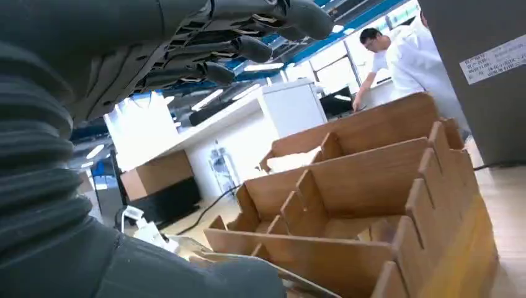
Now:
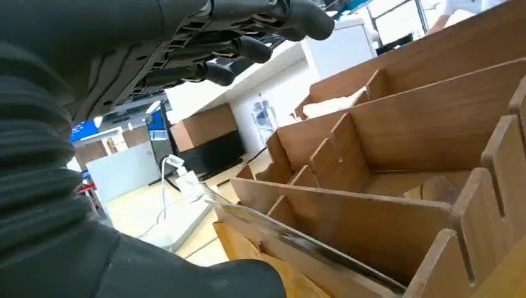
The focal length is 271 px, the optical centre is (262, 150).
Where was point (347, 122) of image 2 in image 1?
[308, 177]
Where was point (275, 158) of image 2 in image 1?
[244, 208]
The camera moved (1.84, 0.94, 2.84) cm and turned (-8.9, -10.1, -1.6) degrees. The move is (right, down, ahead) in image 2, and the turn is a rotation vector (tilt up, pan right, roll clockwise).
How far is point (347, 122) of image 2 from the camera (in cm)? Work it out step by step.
Match in image 1: (308, 177)
Lens distortion: small
Corrected for the turn = (308, 177) rotated by (8.9, 10.1, 1.6) degrees = (359, 137)
Shift in y = 137 − 122 = 15 px
Pixels from centre = 137 − 150 = -13 px
Depth = (focal length × move down − pixels from centre × move ahead) ÷ shift = (271 × 0.94 − (-13) × 2.84) ÷ 15 = (254.74 − (-36.92)) ÷ 15 = 291.66 ÷ 15 = 19.4 cm
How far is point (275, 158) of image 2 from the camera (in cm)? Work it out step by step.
Match in image 1: (244, 208)
Lens distortion: small
Corrected for the turn = (244, 208) rotated by (8.9, 10.1, 1.6) degrees = (291, 165)
Shift in x = 291 − 275 = 16 px
Pixels from centre = 291 − 262 = 29 px
Depth = (focal length × move right − pixels from centre × move ahead) ÷ shift = (271 × 1.84 − 29 × 2.84) ÷ 16 = (498.64 − 82.36) ÷ 16 = 416.28 ÷ 16 = 26.0 cm
